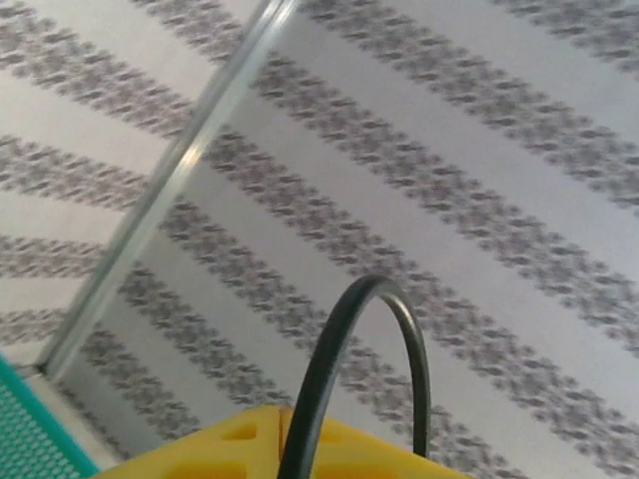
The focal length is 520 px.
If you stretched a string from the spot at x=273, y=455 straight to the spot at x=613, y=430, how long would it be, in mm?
Around 706 mm, point to point.

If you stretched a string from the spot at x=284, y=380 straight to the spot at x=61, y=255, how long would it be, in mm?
Around 381 mm, point to point.

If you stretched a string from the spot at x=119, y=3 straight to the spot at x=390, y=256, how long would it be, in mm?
Around 462 mm, point to point.

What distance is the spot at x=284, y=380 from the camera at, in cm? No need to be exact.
It's about 77 cm away.

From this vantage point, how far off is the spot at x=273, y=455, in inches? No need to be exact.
Roughly 3 in from the viewpoint.

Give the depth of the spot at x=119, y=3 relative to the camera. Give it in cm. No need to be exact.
The spot at x=119, y=3 sits about 57 cm away.

